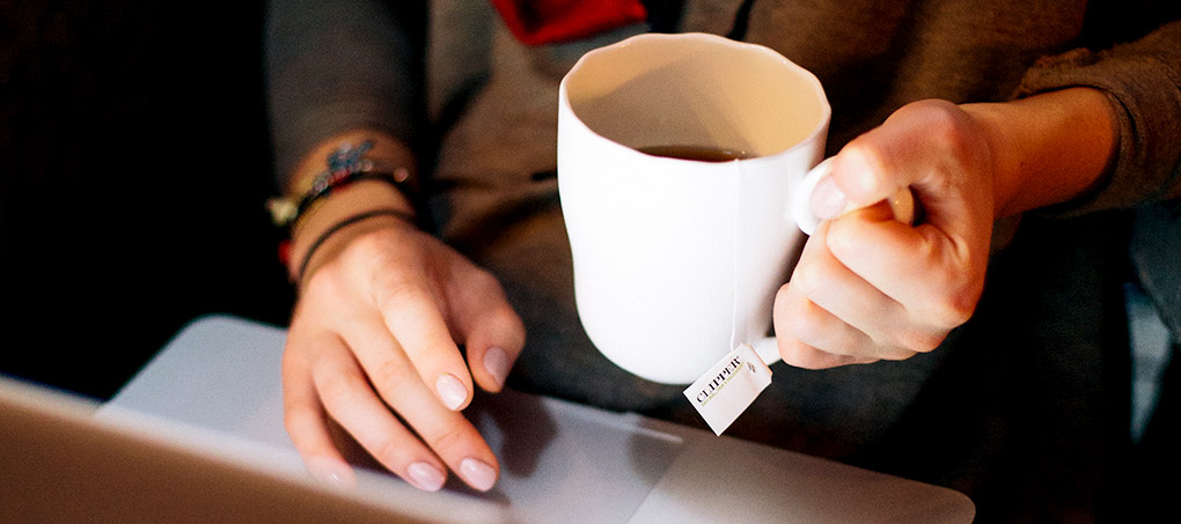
the tea bag tag depth value: 0.27m.
